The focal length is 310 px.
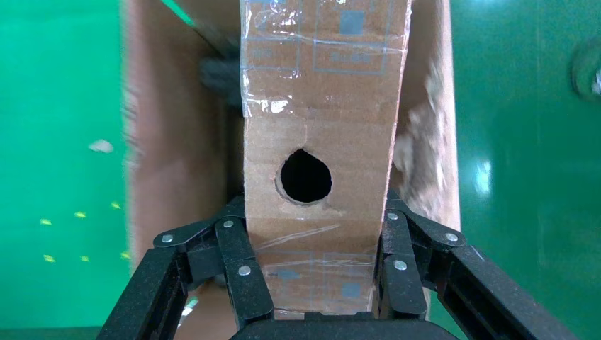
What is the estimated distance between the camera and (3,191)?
49.8cm

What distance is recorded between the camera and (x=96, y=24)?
1.470 feet

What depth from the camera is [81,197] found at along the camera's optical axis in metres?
0.50

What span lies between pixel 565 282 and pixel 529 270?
0.07m

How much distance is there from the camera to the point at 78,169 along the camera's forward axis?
1.602 feet

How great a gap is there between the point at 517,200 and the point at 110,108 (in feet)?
2.14

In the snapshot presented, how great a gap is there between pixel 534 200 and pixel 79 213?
0.73m

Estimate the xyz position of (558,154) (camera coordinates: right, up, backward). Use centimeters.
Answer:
(39.4, 2.9, -47.1)

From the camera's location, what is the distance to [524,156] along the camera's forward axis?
0.47 meters

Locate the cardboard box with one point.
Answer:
(322,127)

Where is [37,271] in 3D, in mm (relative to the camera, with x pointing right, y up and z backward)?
(-452, -167, -521)

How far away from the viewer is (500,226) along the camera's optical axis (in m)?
0.49

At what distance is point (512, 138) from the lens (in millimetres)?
469

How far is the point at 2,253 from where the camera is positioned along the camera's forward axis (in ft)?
1.69

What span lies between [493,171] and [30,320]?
0.82 meters
